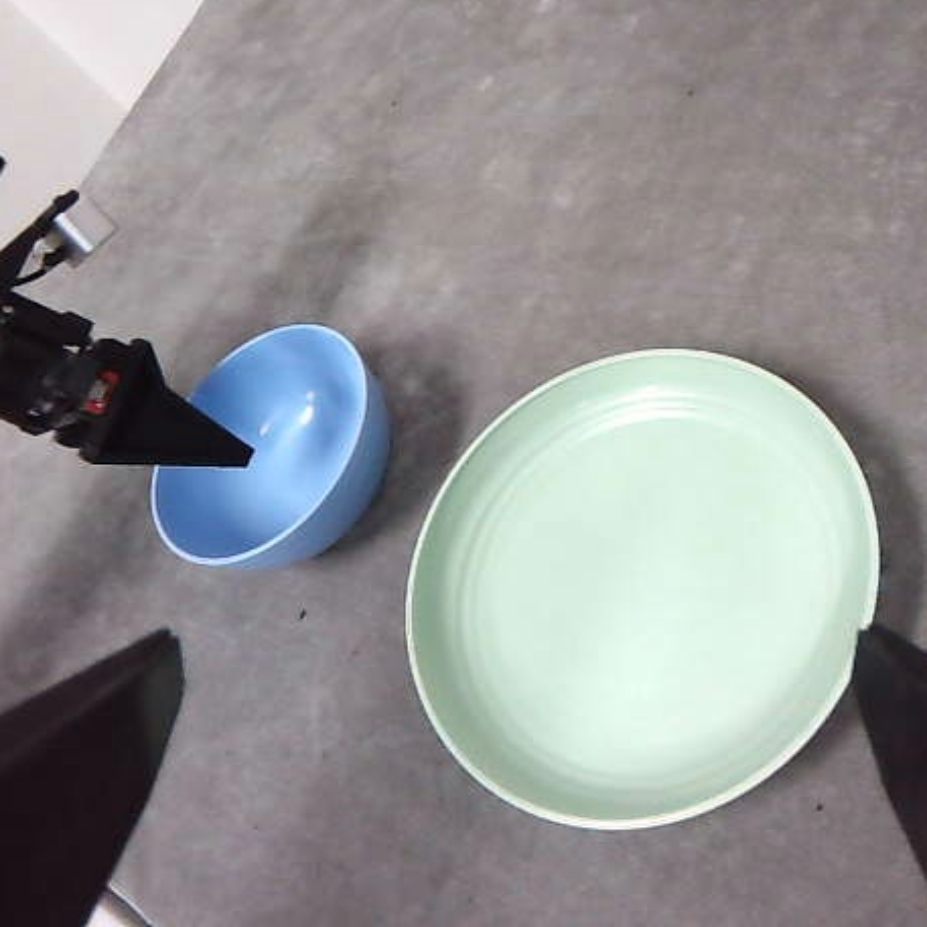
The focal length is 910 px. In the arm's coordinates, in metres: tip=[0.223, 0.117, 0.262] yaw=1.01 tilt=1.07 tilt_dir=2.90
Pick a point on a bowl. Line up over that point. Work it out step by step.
Bowl: at (289, 471)
Going straight down, the gripper lands at: (886, 911)
Gap right in the picture: about -0.264 m
Gap up in the picture: about 0.231 m
Picture right, in the arm's axes = (cos(yaw), sin(yaw)) = (cos(1.01), sin(1.01)) = (0.532, 0.847)
Picture up, in the arm's axes = (-sin(yaw), cos(yaw)) = (-0.847, 0.532)
Move = gap right * picture right + gap up * picture up = -0.264 * (0.532, 0.847) + 0.231 * (-0.847, 0.532) = (-0.336, -0.101) m
New position = tip + move = (0.223, 0.117) + (-0.336, -0.101) = (-0.113, 0.016) m
Distance to move = sqrt((-0.336)^2 + (-0.101)^2) = 0.351 m
Lined up before the move (within 0.02 m)? 0.351 >= 0.02, so no
